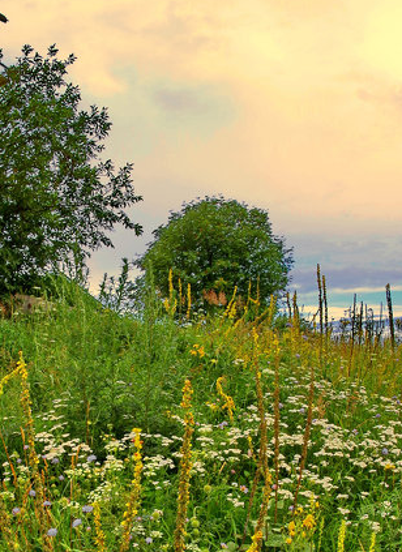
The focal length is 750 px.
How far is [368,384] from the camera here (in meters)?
6.58

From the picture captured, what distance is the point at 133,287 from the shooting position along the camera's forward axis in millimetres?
6067

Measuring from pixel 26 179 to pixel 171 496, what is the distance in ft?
36.7

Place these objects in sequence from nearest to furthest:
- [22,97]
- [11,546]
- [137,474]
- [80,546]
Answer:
[137,474]
[11,546]
[80,546]
[22,97]

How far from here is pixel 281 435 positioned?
454cm

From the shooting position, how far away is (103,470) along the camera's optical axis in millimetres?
3729

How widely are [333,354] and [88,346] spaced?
265 cm

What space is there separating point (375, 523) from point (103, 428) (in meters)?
1.97

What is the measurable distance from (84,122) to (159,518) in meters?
13.7

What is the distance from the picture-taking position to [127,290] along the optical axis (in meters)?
5.89

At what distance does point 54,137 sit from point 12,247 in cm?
235

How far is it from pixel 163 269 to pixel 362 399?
1132 cm

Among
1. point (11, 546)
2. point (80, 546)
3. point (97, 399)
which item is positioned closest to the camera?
point (11, 546)

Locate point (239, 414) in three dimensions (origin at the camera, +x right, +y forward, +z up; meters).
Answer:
(0.25, 4.91, -0.91)

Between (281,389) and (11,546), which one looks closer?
(11,546)

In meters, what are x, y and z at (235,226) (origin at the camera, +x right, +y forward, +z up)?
(0.74, 16.94, 1.07)

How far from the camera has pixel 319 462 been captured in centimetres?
455

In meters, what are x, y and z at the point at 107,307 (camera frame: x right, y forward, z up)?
(-0.78, 6.27, -0.26)

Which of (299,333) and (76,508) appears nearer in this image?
(76,508)

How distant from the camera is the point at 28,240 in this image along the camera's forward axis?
14.4 m

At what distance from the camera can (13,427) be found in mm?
4643

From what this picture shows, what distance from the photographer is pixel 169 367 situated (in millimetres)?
5447

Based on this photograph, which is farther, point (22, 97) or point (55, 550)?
point (22, 97)
